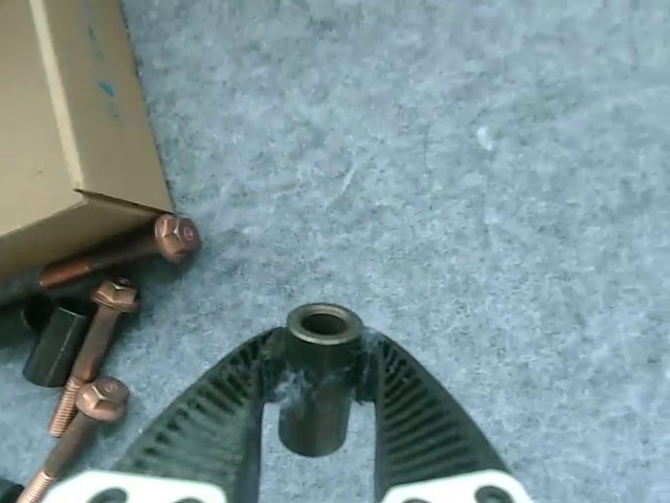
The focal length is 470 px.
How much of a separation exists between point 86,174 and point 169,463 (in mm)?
108

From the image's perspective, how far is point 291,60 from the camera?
194mm

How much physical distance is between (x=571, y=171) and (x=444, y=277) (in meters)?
0.059

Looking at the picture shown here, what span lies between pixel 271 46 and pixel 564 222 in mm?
135

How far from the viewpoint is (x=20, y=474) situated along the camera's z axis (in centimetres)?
20.9

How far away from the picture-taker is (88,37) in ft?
0.579

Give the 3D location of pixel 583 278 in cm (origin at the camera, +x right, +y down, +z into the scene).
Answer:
(8.4, 0.9, 16.8)

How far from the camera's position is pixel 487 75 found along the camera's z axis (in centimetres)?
17.8

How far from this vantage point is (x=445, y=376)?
0.176 metres

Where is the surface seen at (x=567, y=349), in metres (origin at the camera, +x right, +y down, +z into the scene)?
(0.078, 0.035, 0.168)

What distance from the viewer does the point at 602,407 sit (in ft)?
0.541

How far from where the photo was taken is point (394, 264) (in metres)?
0.181

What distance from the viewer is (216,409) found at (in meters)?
0.093

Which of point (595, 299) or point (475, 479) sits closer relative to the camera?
point (475, 479)

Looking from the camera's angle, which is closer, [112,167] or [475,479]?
[475,479]

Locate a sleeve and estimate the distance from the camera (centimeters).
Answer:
(319, 402), 10.8 centimeters

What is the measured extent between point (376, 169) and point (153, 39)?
0.379 ft
